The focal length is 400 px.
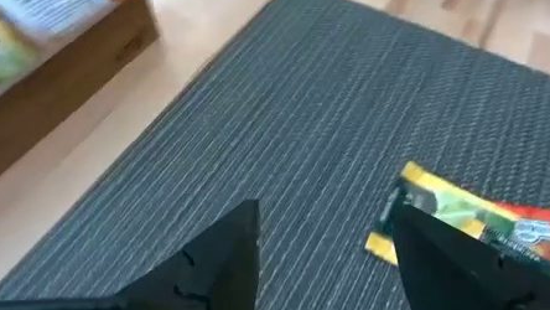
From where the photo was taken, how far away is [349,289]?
0.752ft

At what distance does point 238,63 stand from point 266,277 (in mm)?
174

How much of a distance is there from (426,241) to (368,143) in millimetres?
204

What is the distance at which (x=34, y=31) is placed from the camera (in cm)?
29.4

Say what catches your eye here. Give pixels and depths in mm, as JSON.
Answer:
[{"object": "yellow-green sachet", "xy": [491, 232], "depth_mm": 237}]

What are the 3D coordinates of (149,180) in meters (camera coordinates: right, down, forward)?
(-0.083, 0.017, 0.271)

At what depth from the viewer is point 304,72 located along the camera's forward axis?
0.321 meters

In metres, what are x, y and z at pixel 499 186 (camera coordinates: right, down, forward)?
(0.152, 0.021, 0.262)

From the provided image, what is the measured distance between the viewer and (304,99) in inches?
12.02

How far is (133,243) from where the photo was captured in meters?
0.247

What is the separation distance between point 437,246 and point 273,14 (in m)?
0.317

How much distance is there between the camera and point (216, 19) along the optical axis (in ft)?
1.174

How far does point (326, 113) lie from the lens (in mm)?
298

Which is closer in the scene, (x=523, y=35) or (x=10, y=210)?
(x=10, y=210)

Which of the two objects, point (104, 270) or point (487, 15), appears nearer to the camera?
point (104, 270)

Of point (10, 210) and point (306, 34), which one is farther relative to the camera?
point (306, 34)

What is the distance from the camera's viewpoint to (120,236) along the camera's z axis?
0.250m
